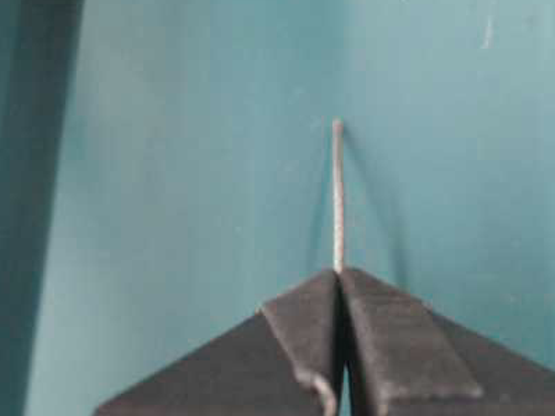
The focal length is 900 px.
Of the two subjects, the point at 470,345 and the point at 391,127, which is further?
the point at 391,127

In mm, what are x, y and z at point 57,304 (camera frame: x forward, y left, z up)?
(194, 47, -21)

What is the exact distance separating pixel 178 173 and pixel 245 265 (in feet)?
0.086

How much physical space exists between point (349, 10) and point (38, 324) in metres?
0.102

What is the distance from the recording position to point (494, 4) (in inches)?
8.57

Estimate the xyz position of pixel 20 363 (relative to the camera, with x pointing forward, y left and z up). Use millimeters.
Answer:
(190, 54, -33)

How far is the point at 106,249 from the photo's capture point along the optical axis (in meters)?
0.198

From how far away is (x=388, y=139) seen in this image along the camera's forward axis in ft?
0.677

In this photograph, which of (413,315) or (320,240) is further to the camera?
(320,240)

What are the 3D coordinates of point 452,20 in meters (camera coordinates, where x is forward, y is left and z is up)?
(0.217, -0.042, 0.045)

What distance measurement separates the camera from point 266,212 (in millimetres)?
201

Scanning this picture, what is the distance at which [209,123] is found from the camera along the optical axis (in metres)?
0.209

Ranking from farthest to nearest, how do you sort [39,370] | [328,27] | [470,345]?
[328,27], [39,370], [470,345]

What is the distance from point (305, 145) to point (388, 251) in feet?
0.102

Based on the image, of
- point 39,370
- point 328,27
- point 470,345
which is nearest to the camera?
point 470,345

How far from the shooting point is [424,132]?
207 mm

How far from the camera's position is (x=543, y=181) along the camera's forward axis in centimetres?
20.2

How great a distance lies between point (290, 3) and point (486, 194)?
0.215 feet

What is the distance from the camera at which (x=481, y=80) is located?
0.692 ft

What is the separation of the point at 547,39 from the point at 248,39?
0.071 meters

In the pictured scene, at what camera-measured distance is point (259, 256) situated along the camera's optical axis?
198mm

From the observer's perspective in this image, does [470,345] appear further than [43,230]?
No

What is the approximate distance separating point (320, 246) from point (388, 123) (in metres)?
0.034
